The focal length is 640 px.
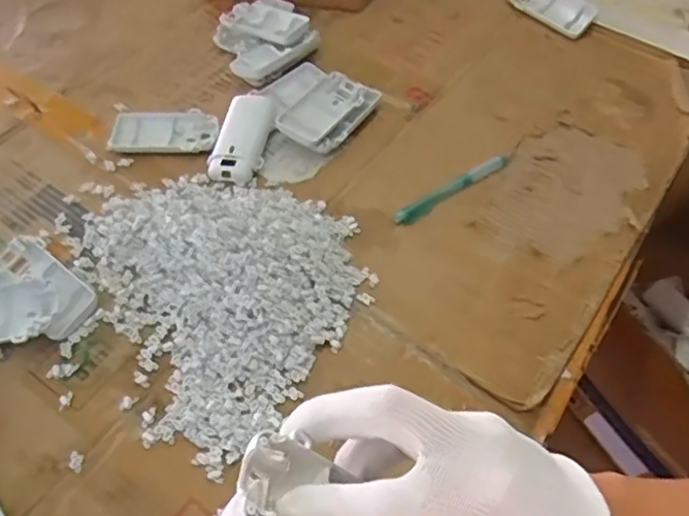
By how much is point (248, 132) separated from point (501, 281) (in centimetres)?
25.5

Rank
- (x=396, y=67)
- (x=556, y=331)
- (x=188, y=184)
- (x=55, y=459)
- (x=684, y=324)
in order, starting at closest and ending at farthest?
(x=55, y=459)
(x=556, y=331)
(x=188, y=184)
(x=396, y=67)
(x=684, y=324)

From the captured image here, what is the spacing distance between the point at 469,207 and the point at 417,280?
8.9 cm

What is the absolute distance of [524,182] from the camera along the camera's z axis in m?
0.576

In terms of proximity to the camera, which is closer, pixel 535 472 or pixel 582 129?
pixel 535 472

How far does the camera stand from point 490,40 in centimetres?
67.1

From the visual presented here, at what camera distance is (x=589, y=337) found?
49.4cm

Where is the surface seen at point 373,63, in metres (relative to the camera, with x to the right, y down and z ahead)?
(0.030, -0.200, 0.657)

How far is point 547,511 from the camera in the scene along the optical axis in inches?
10.12

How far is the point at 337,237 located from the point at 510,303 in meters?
0.147

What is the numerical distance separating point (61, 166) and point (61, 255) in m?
0.099

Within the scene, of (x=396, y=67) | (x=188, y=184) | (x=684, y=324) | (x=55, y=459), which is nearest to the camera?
(x=55, y=459)

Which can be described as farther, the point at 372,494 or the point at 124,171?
the point at 124,171

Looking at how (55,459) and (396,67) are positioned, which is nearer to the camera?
(55,459)

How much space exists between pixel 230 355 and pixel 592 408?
21.42 inches

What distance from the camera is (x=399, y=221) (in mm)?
543

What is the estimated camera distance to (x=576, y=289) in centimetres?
51.5

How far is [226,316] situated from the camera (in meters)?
0.472

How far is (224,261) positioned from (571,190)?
317 millimetres

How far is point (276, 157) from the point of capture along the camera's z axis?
1.908ft

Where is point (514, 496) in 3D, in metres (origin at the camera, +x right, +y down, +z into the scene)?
(0.066, 0.094, 0.250)

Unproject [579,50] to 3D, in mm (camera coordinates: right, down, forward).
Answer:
(250, -221, 679)

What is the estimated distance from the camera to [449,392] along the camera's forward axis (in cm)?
46.4
